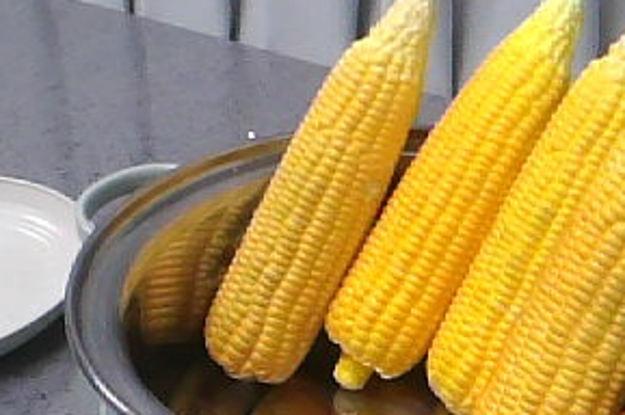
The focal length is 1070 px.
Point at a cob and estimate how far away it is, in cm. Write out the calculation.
Position in the image: (399, 288)
Edges: (414, 161), (498, 206)
Apparent size = √((498 - 414)² + (206 - 161)²) = 95 px
Actual size ≈ 4.0 cm
Depth = focal length · actual size / apparent size = 1070 · 4.0 / 95 = 45.1 cm
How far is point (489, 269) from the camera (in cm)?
42.5
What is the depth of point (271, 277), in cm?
44.5
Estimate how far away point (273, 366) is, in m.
0.452
